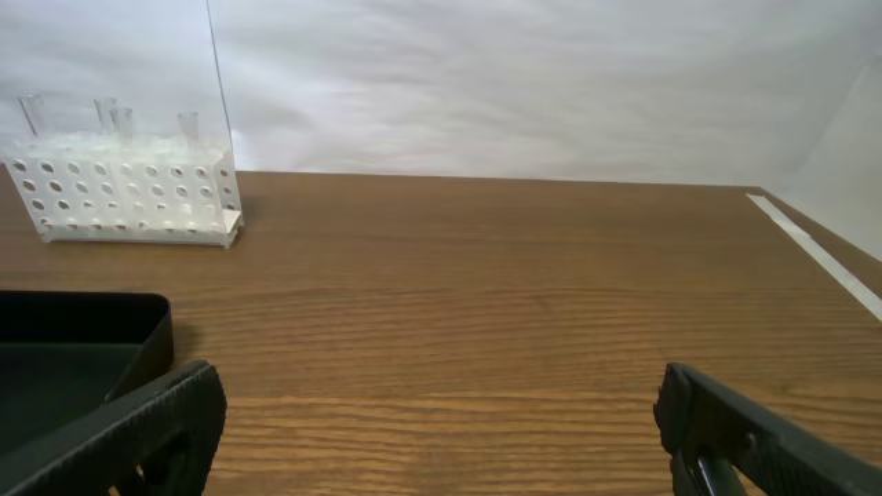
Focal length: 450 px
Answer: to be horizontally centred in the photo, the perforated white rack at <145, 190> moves right.
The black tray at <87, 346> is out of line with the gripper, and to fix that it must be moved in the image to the right.
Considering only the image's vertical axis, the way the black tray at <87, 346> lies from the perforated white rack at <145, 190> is down.
